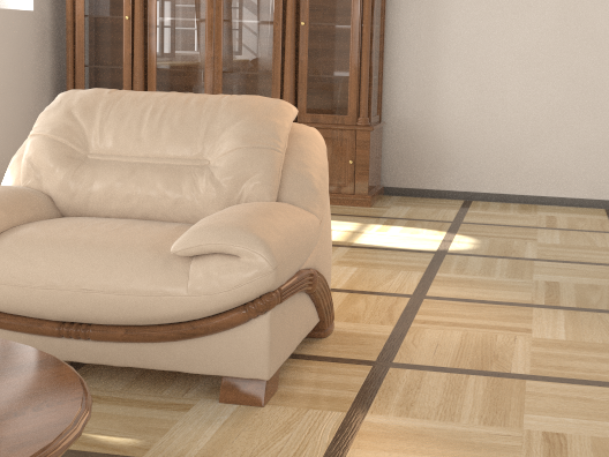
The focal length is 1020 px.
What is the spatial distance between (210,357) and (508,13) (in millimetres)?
4718

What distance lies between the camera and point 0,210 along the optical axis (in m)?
3.43

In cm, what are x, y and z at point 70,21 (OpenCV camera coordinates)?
(-165, -146, 728)

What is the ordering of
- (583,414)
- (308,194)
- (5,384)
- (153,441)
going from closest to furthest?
(5,384) → (153,441) → (583,414) → (308,194)

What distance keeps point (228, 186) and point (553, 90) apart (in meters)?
4.17

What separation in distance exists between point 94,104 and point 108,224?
2.04 ft

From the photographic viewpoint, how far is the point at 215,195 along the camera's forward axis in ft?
11.8

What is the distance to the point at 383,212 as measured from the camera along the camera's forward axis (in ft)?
22.2

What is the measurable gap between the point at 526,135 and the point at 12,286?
4.79 meters

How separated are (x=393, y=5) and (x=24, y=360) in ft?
18.0

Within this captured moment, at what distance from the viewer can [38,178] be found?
3.78 m

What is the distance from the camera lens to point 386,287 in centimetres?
470

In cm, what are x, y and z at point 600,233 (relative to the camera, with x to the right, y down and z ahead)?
(182, 3, 620)

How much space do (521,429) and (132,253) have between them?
1292 mm

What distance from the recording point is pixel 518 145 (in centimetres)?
727

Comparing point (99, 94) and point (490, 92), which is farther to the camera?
point (490, 92)

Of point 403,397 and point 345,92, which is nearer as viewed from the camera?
point 403,397

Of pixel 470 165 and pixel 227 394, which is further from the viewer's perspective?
pixel 470 165

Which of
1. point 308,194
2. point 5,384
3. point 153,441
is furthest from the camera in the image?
point 308,194

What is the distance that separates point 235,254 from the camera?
10.1 ft

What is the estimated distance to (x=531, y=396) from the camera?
3.29 m

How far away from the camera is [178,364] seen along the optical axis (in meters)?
3.21

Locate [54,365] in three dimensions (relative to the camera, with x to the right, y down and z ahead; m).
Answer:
(-0.54, 0.30, 2.27)
